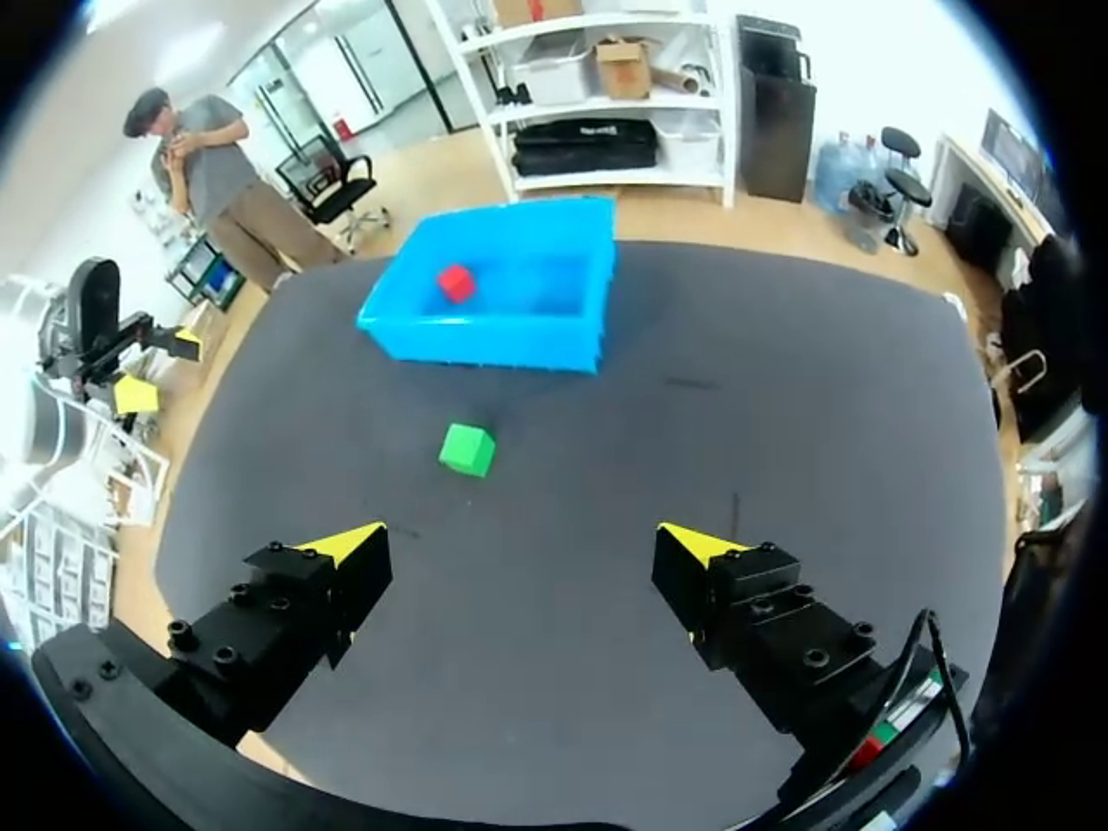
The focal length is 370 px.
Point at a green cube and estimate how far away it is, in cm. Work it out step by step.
Position in the image: (468, 450)
Edge pixels: (444, 441), (491, 457)
Span in the image = sqrt((491 - 444)^2 + (457 - 441)^2) = 50 px
Physical span ≈ 3.9 cm
Distance from the camera = focal length * physical span / span in the image = 370 * 3.9 / 50 = 28.9 cm
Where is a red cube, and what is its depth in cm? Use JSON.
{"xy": [456, 281], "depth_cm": 36.7}
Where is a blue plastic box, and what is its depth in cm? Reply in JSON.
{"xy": [541, 258], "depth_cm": 39.0}
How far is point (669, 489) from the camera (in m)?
0.246
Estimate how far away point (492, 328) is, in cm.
27.6
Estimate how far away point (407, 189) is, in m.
2.243
